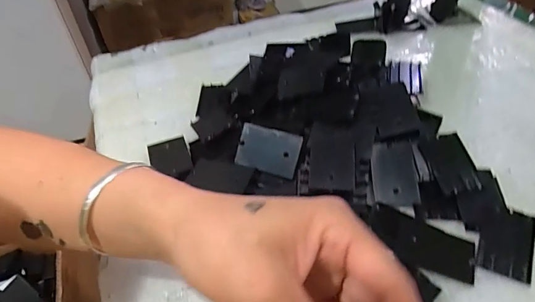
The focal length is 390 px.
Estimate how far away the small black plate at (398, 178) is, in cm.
32.4
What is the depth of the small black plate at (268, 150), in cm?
33.8
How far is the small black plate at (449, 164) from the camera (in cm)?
32.6
